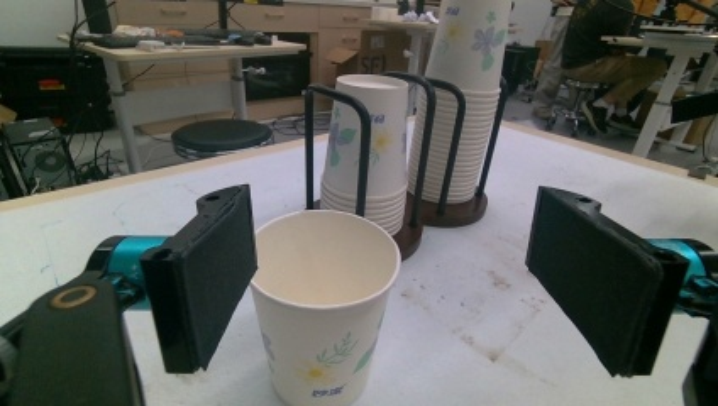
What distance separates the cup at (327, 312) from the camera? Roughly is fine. 14 cm
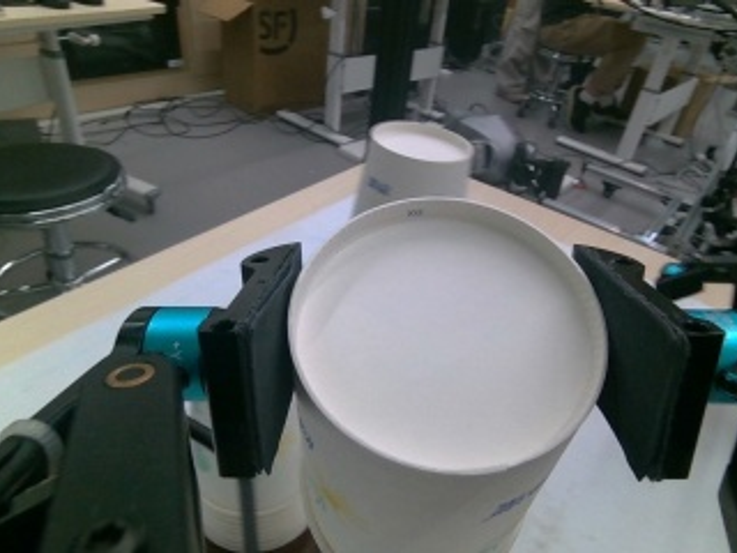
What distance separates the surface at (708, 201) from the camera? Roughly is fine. 160 cm
